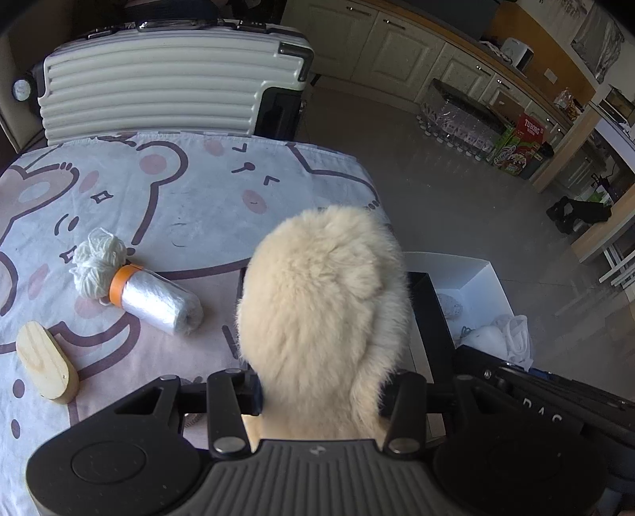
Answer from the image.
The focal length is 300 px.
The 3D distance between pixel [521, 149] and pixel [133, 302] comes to 172.3 cm.
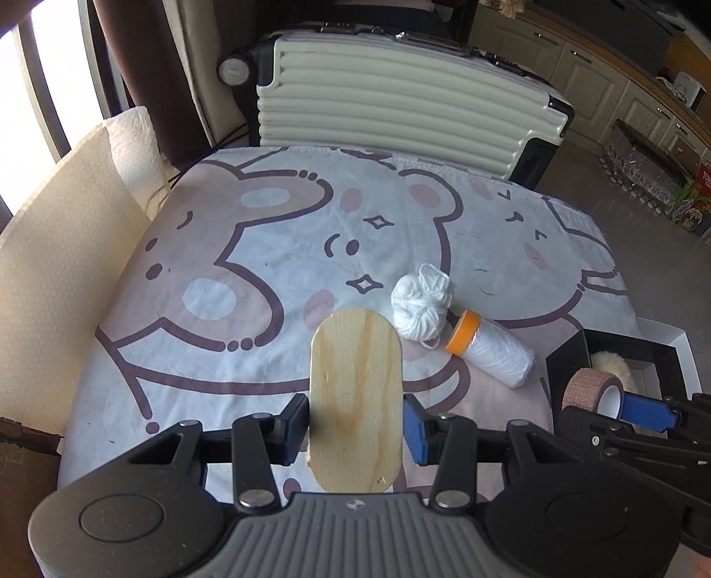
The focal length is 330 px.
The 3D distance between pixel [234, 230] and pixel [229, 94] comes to 24.8 cm.
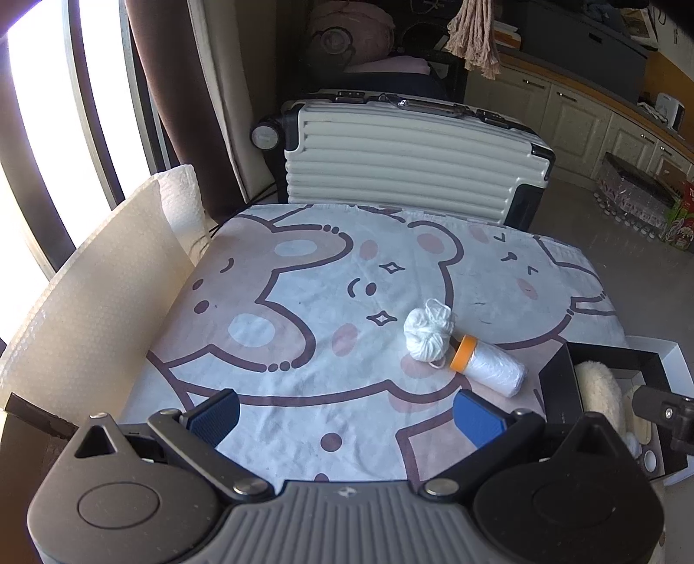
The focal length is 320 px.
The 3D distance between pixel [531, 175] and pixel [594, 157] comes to 111.1 cm.
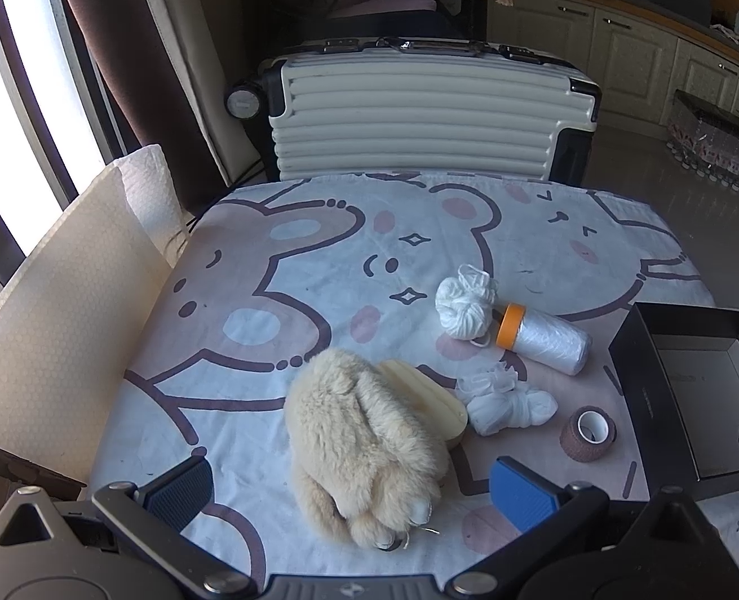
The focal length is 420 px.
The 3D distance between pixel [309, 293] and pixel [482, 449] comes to 24.1 cm.
